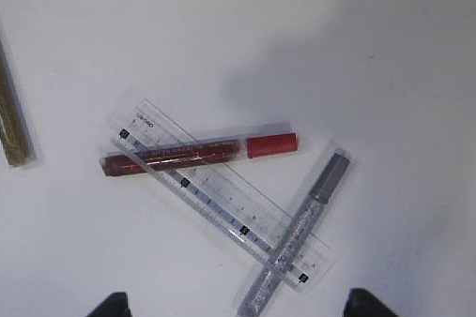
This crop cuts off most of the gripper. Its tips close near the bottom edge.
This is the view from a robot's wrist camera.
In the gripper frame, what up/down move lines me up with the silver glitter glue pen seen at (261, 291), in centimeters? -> Down by 10.5 centimetres
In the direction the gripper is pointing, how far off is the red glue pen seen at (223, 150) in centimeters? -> 18.8 centimetres
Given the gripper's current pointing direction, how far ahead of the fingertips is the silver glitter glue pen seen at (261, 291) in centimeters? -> 15.7 centimetres
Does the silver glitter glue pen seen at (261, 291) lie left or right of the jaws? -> Right
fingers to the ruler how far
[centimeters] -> 18.5 centimetres
